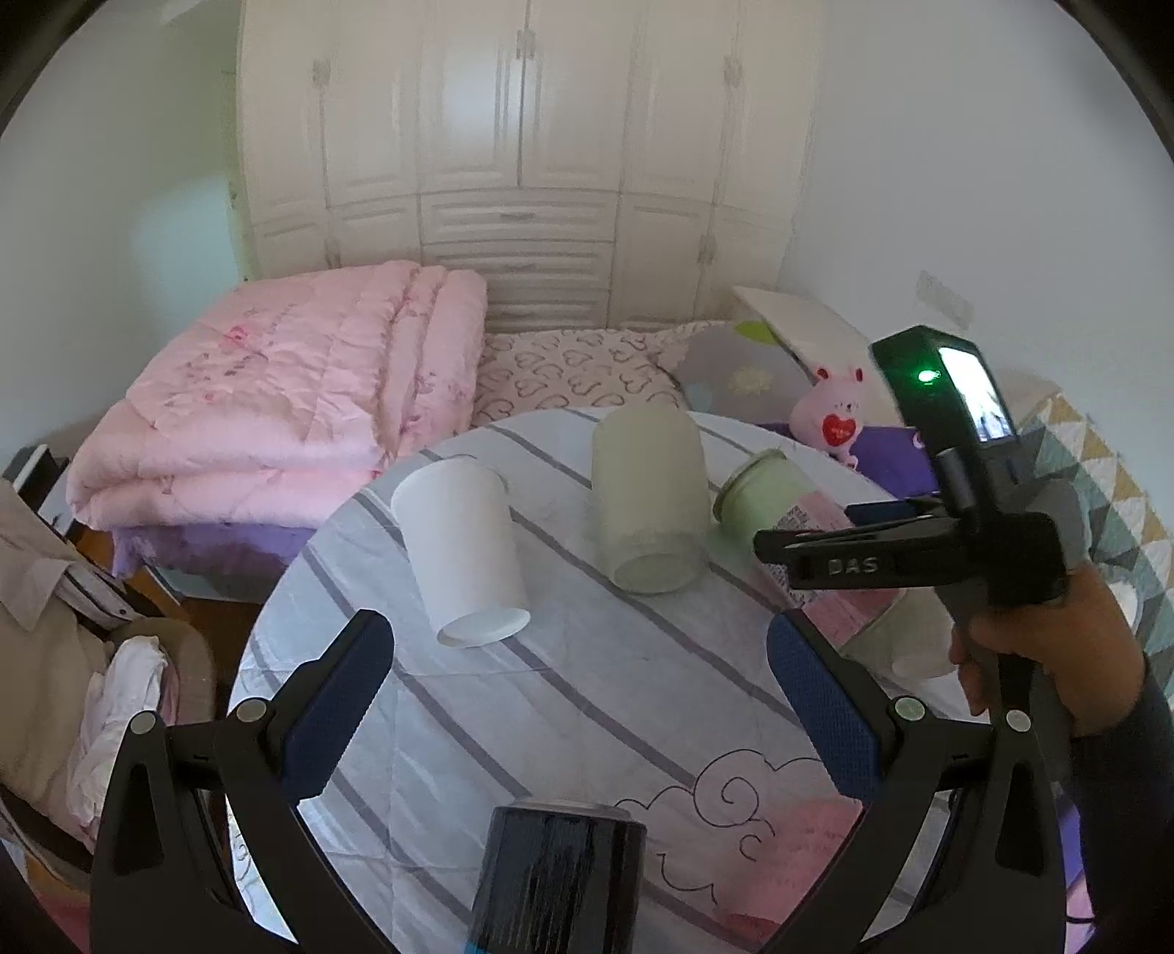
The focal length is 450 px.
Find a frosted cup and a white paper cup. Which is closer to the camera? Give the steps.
Frosted cup: at (650, 500), depth ~ 24.8 cm
White paper cup: at (467, 547), depth ~ 21.9 cm
Compare the depths: 21.9 < 24.8
Closer: white paper cup
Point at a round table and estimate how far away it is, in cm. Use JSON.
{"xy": [558, 734], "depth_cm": 20.4}
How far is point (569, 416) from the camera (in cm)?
39.4
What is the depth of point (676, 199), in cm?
153.3
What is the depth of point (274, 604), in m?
0.238
